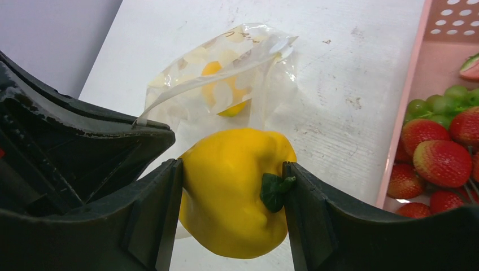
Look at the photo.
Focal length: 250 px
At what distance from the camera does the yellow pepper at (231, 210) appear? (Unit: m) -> That's 0.121 m.
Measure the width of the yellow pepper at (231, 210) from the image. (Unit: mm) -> Probably around 54 mm.
